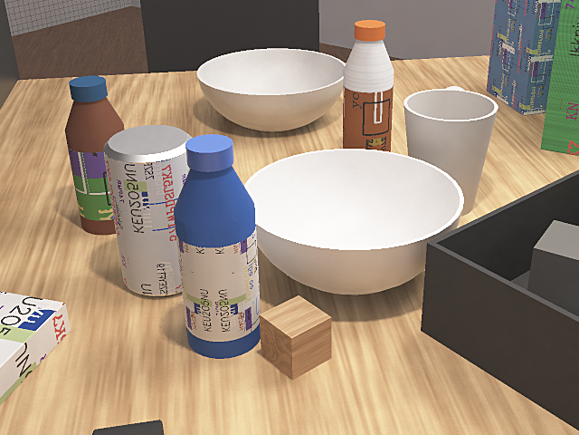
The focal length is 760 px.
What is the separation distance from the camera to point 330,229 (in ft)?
2.21

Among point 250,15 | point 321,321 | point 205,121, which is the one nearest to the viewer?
point 321,321

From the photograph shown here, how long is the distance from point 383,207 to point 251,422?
262mm

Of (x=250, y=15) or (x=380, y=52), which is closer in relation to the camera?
(x=380, y=52)

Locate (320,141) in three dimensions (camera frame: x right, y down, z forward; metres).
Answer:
(0.036, -0.087, 0.872)

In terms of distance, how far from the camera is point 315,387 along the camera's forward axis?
0.51m

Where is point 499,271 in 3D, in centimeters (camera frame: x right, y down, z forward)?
(16.4, 4.2, 58.8)

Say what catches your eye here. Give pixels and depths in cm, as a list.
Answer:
- cup (451, 137): 65.5 cm
- bottle (88, 153): 65.5 cm

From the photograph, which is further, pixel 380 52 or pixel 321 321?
pixel 380 52

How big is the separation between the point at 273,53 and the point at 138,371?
56.2 cm

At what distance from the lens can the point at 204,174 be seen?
1.584 feet

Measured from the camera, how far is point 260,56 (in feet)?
3.23

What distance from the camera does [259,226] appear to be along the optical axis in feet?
1.83

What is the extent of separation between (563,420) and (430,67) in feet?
2.38

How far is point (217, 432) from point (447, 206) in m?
0.27

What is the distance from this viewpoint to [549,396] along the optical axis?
474 mm

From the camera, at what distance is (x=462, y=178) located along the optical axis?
681 millimetres

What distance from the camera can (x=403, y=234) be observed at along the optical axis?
2.148ft
